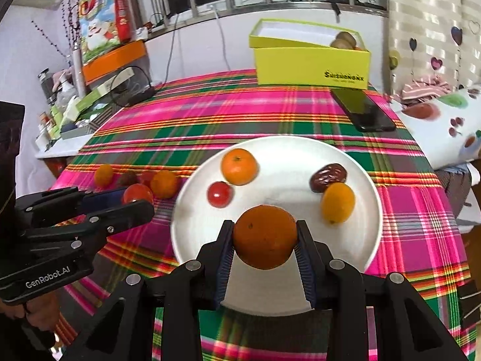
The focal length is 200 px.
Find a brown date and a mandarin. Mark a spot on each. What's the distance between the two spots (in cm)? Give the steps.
Brown date: pixel (332, 172), depth ≈ 19.5 cm
Mandarin: pixel (264, 233), depth ≈ 9.8 cm
Difference in the image plane ≈ 7.6 cm
Depth difference = 19.5 - 9.8 = 9.7 cm
Straight-line distance = sqrt(difference in the image plane^2 + depth difference^2) = sqrt(7.6^2 + 9.7^2) = 12.3 cm
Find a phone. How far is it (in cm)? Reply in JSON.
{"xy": [367, 117], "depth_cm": 29.8}
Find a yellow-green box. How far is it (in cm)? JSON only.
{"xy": [292, 51], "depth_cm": 38.8}
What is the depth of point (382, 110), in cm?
31.0
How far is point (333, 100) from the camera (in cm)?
37.0
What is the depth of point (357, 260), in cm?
14.0
